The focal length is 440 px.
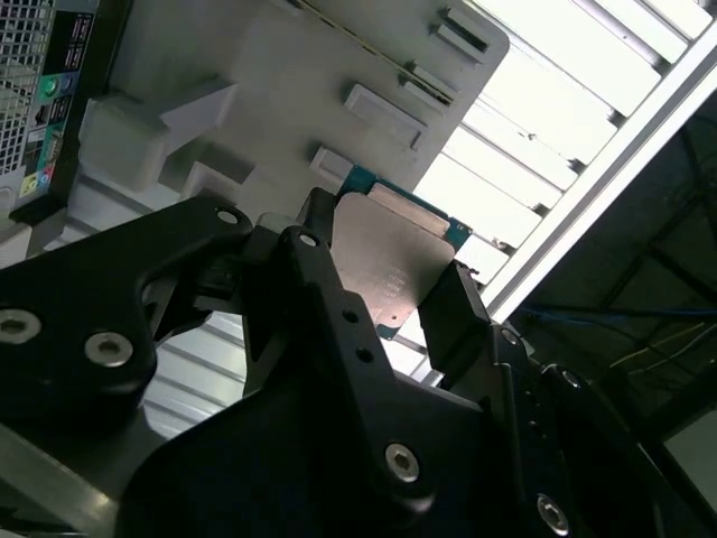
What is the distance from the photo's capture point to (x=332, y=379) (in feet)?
0.236

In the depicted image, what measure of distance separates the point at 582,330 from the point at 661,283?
9.92 inches

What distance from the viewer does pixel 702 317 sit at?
1.207 m

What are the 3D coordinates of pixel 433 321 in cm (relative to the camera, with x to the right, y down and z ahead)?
(2.5, 1.8, 14.4)

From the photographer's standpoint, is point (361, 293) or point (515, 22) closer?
point (361, 293)

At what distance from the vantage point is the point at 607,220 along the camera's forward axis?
3.835 feet

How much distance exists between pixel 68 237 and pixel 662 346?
158.5 cm

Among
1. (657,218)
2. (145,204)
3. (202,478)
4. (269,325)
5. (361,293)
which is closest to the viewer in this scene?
(202,478)

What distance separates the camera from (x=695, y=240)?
1194 mm

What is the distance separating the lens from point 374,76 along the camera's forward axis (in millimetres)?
287

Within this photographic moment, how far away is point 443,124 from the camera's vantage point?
11.83 inches

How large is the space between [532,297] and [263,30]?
1.170 meters

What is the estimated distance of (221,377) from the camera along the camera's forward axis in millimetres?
417

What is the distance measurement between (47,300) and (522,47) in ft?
1.007

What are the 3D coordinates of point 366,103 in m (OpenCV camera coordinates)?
(0.007, -0.106, 0.287)

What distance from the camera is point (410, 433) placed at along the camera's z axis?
0.066 metres

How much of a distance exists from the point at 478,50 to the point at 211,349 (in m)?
0.320

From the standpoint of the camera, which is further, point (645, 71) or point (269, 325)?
point (645, 71)

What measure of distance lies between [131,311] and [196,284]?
0.032 metres

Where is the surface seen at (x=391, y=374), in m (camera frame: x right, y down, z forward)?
(0.006, 0.019, 0.076)

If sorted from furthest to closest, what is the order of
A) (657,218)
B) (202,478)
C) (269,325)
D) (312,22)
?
1. (657,218)
2. (312,22)
3. (269,325)
4. (202,478)

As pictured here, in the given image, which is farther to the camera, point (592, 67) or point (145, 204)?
point (145, 204)

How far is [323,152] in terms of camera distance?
30.1 cm
